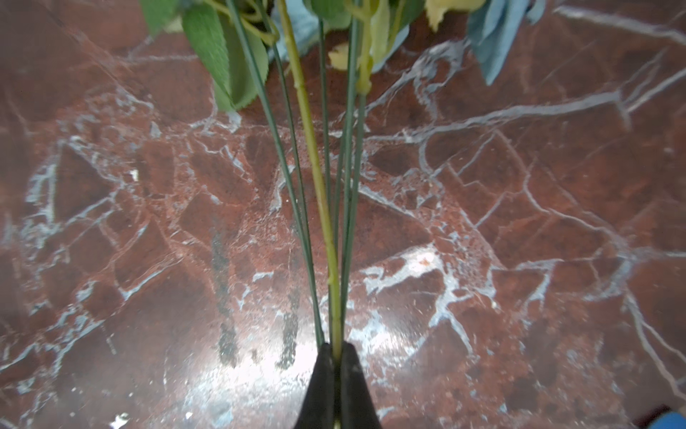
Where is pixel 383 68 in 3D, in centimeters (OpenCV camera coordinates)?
(2.9, -8.1, 14.2)

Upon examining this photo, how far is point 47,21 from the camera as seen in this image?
142 millimetres

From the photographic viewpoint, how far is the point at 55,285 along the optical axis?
0.16m

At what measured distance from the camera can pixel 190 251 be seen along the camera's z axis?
0.515 ft

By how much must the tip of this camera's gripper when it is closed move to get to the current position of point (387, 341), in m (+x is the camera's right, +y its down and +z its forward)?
(0.037, 0.028, 0.067)

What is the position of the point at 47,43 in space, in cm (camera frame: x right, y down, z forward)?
(-17.1, -9.7, 14.3)

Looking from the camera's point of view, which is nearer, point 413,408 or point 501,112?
point 501,112

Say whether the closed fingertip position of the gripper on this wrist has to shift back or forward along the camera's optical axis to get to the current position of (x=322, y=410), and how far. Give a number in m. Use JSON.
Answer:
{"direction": "back", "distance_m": 0.032}

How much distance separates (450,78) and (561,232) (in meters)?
0.11

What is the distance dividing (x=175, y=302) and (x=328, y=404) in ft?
0.47

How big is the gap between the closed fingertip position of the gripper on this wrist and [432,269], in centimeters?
9.0

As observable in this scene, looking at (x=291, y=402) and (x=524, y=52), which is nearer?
(x=524, y=52)

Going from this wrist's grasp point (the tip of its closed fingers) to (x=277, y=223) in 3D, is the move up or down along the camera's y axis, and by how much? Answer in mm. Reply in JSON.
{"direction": "up", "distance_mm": 46}

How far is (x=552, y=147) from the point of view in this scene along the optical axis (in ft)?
0.47

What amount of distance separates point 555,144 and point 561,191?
0.090 feet

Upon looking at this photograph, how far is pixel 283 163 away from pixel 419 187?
85mm

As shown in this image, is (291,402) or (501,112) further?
(291,402)

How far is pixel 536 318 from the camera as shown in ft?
0.52

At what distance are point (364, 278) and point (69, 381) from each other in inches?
8.62

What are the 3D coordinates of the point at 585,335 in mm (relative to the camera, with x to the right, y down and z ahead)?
(167, 74, 159)

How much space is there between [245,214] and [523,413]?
22.7 cm

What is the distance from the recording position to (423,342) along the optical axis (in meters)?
0.16

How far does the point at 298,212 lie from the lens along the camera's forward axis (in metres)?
0.15

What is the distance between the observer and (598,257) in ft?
0.50

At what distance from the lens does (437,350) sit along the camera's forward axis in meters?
0.16
